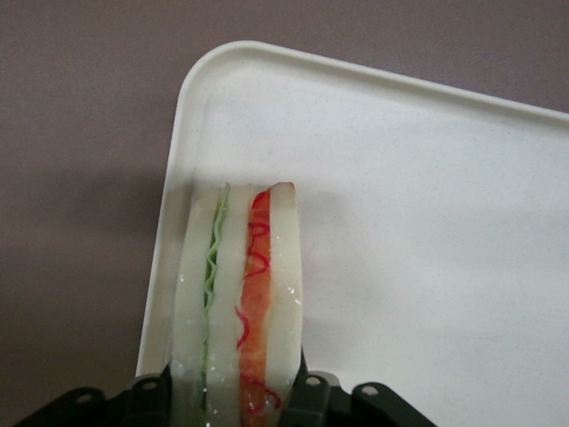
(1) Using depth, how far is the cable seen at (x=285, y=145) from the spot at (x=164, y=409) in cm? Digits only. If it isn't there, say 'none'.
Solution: none
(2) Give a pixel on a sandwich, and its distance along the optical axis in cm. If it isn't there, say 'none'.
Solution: (x=237, y=294), 11.9cm
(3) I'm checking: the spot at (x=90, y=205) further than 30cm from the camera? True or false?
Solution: False
